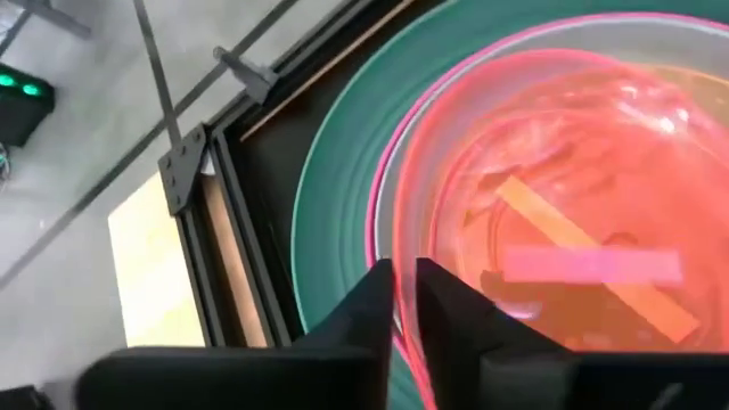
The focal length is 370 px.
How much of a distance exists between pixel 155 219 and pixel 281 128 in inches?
7.05

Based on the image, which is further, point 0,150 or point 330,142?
point 0,150

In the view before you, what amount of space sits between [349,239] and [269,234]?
3.70 inches

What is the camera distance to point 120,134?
1.998m

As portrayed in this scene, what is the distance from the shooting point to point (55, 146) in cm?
230.1

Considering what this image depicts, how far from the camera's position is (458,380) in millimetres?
68

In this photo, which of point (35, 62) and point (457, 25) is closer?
point (457, 25)

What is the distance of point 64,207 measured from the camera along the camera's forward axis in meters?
2.113

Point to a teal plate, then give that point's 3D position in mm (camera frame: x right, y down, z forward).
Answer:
(330,195), at (-23, -8, 228)

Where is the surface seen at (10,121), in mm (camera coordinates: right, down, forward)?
(-2321, -569, 2378)

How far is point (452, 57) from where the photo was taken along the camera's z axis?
0.687 ft

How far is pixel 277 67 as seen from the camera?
1.031ft

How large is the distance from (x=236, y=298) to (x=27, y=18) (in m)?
3.290

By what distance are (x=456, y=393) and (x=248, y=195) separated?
26.3 cm

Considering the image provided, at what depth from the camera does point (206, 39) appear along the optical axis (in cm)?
180.4

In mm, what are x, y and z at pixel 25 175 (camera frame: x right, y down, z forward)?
(-2255, -216, 2406)

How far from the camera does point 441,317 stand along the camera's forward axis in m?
0.077

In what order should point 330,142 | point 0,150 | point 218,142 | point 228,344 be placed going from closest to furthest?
point 330,142 → point 228,344 → point 218,142 → point 0,150
